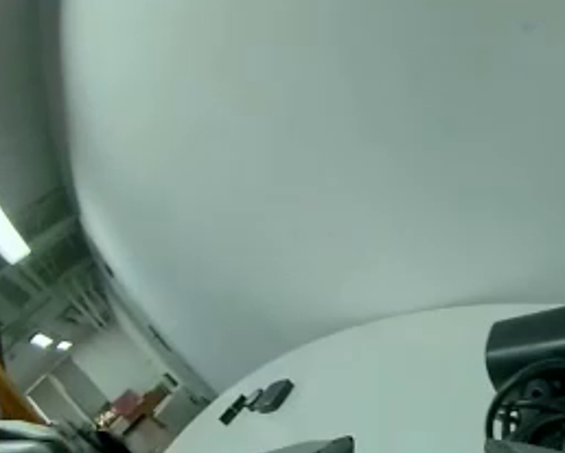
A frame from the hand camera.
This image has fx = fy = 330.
**Work out how far the point at (371, 289) is from the camera's viewpoint. No need to be exact. Reply in plain English.**
The point at (371, 289) sits about 57 cm away.

**Determine the distance from the point at (504, 125) to the point at (287, 206). No need to be exact. Reply in plain English.**
Approximately 42 cm.

**How far does the point at (478, 401) lie from the point of view of this shot? No need to be exact. Reply in plain English.**
Maybe 24 cm.

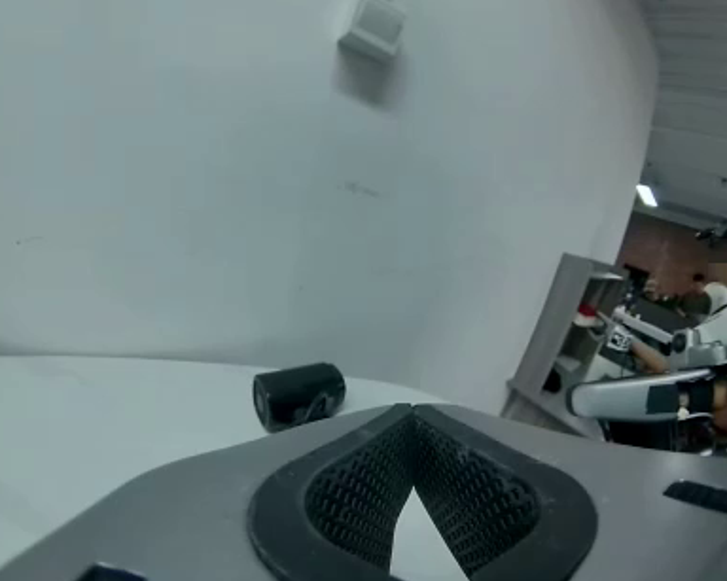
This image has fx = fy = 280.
**Work out how far the point at (407, 86) is from the camera's viewpoint. No need to be exact. Reply in plain English.**
The point at (407, 86) sits about 44 cm away.

**Determine the distance from the point at (597, 50) to the point at (192, 159). No need to be exact. Reply in plain English.**
Approximately 135 cm.

**How far does the point at (288, 409) lie from the point of view of this shot? No need to be exact. Reply in plain English.**
Maybe 35 cm.

